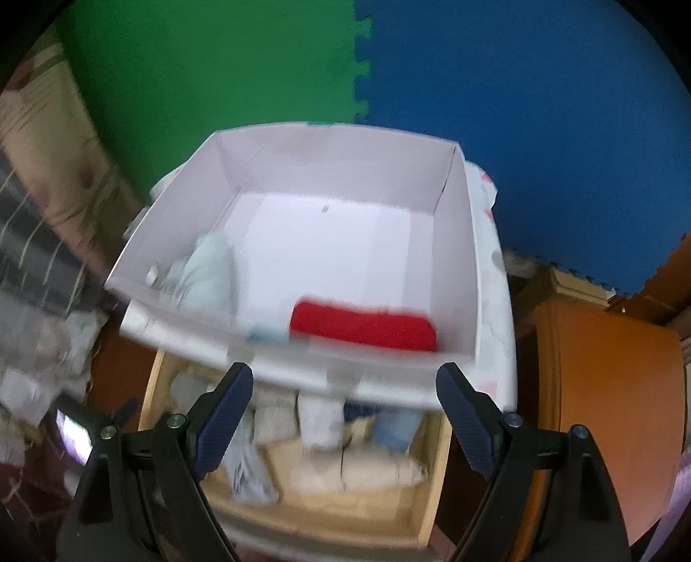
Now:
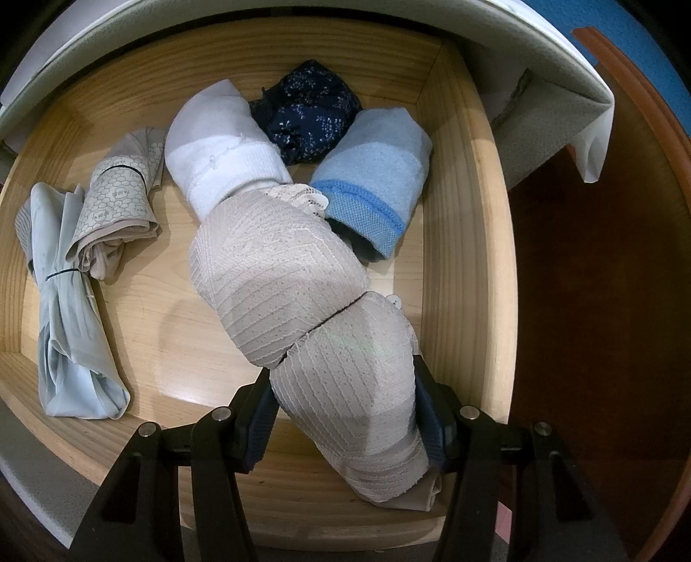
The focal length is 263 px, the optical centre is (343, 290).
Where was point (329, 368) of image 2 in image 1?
[370, 489]
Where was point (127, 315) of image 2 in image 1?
[274, 456]
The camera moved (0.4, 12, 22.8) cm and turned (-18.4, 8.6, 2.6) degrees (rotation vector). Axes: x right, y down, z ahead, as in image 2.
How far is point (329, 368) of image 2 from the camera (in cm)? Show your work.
In image 1: (370, 489)
Lens distortion: too large to triangulate
Depth ≈ 7.7 cm
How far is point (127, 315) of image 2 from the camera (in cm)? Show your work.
In image 1: (274, 456)
Lens distortion: too large to triangulate
Depth ≈ 13.3 cm
